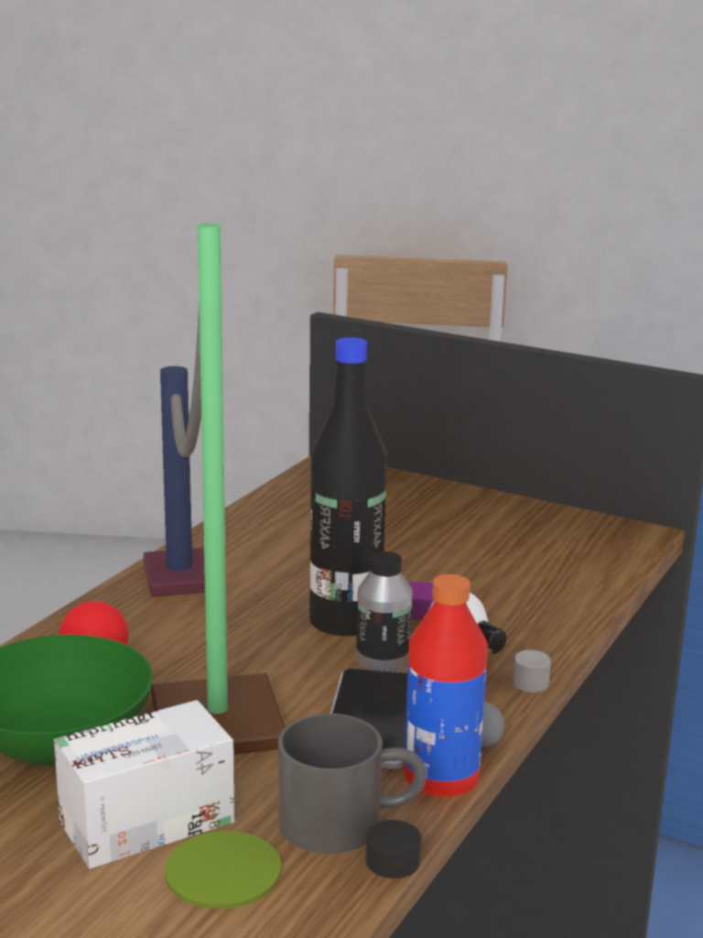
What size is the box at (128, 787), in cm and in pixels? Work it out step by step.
Actual size ~ 14.3 cm
Edges: (59, 807), (233, 759)
Apparent size = sqrt((233 - 59)**2 + (807 - 759)**2) = 180 px
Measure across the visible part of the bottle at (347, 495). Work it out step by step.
Actual size ~ 30.6 cm
Edges: (344, 636), (352, 338)
Apparent size = sqrt((352 - 344)**2 + (636 - 338)**2) = 298 px
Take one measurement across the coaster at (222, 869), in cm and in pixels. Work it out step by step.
Actual size ~ 8.8 cm
Edges: (165, 869), (280, 869)
Apparent size = 280 - 165 = 115 px
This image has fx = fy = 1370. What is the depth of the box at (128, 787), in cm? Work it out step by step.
Distance = focal length * actual size / apparent size = 1370 * 14.3 / 180 = 108.8 cm
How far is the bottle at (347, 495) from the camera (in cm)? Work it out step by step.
Distance = focal length * actual size / apparent size = 1370 * 30.6 / 298 = 140.7 cm
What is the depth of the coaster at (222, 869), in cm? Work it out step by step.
Distance = focal length * actual size / apparent size = 1370 * 8.8 / 115 = 104.8 cm
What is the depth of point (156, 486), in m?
3.755
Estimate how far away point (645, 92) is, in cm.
326.5
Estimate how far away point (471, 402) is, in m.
1.750
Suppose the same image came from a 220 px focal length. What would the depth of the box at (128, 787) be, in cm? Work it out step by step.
Distance = focal length * actual size / apparent size = 220 * 14.3 / 180 = 17.5 cm
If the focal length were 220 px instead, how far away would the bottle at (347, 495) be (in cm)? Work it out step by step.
Distance = focal length * actual size / apparent size = 220 * 30.6 / 298 = 22.6 cm
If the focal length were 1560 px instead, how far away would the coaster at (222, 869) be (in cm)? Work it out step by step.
Distance = focal length * actual size / apparent size = 1560 * 8.8 / 115 = 119.4 cm
